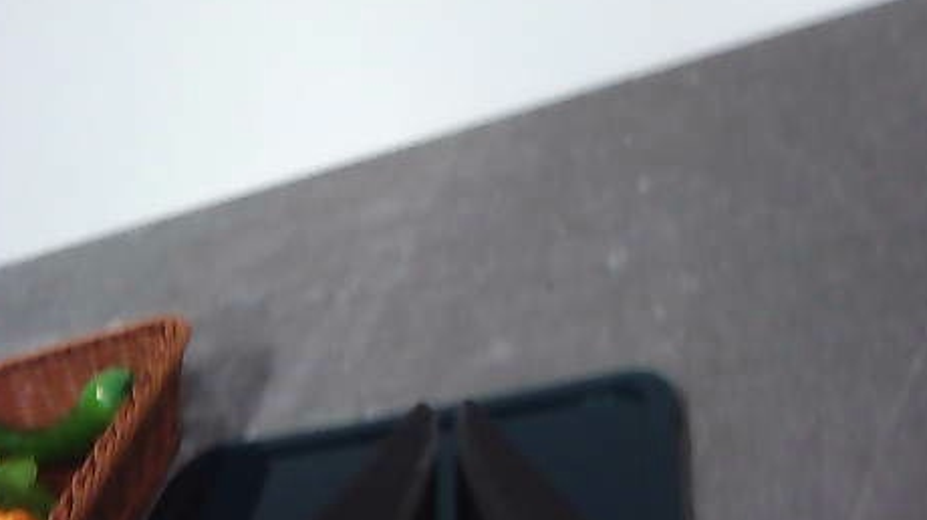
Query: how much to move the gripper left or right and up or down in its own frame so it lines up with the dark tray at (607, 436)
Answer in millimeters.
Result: right 70 millimeters; down 158 millimeters
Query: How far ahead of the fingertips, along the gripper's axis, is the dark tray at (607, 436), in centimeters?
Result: 22.2 centimeters
